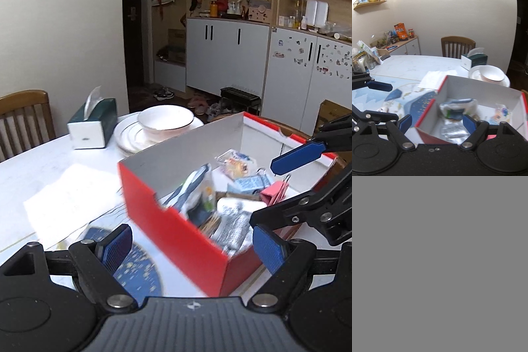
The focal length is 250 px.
1. How much is the distance from the red box at (x=182, y=230) to the point at (x=166, y=215)? Round it.
About 3 cm
2. How much distance separates the camera from the red box at (x=182, y=230)? Round it.
About 26 cm
3. Tell me how far into the scene the point at (x=54, y=25) sits, measured from the camera. Round it.
About 94 cm
4. How far into the scene is the point at (x=217, y=275), counting from the camera? Round it.
About 24 cm
5. From where this photo was taken, how far away is the point at (x=235, y=102)? Round it.
About 218 cm
6. What's the distance from my viewpoint to the point at (x=104, y=281)? Round it.
About 7 cm
7. I'm trying to figure out if the point at (x=300, y=271) or the point at (x=166, y=215) is closer to the camera. Which?
The point at (x=300, y=271)
8. Guess how far the point at (x=234, y=91) is from the lens. Round it.
About 214 cm
